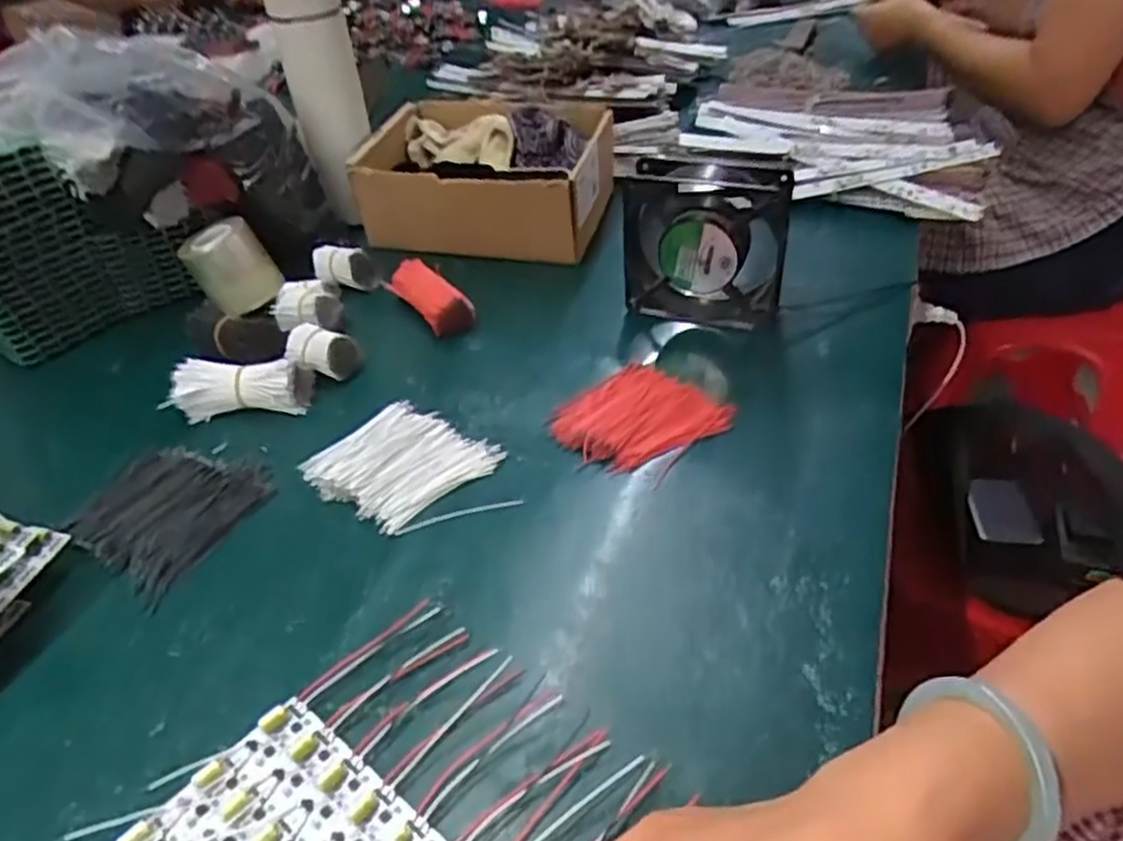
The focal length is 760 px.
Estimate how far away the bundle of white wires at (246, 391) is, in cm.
55.9
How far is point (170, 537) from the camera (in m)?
0.478
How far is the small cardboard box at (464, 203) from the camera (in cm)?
74.5
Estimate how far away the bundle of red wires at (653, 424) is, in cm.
52.3
